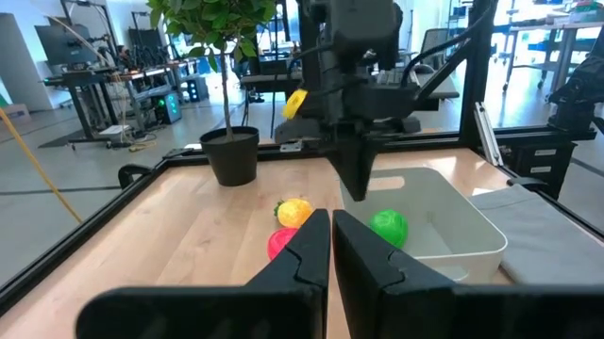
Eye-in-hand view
<question>Which one is closer up, pixel column 31, row 111 or pixel column 345, row 166?</question>
<answer>Pixel column 345, row 166</answer>
<question>Which one is closer up, pixel column 5, row 189 or pixel column 544, row 186?</question>
<answer>Pixel column 544, row 186</answer>
<question>Which one is closer up, pixel column 80, row 149 or pixel column 524, row 106?</question>
<answer>Pixel column 524, row 106</answer>
<question>Taking 0.9 m as the threshold, is pixel column 465, row 206 beyond it from the camera?</question>
<answer>Nope</answer>
<question>Distance, pixel column 345, row 166 to pixel column 544, row 186 (m)?</question>
<answer>0.39 m</answer>
